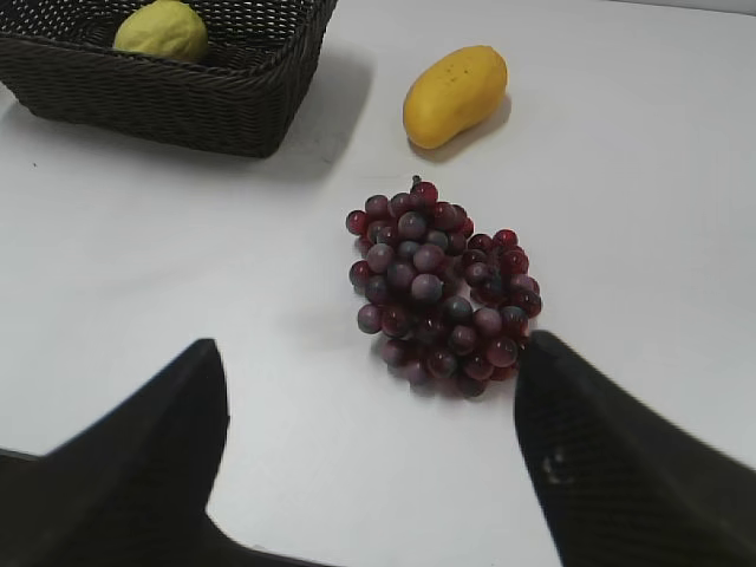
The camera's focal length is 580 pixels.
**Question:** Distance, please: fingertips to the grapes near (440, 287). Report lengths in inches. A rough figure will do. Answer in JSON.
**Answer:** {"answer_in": 8}

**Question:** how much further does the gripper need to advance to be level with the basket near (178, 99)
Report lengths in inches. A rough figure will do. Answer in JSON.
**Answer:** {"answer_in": 14}

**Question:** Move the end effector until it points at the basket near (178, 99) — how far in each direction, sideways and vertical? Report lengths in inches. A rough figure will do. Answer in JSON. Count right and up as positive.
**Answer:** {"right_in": -6, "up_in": 0}

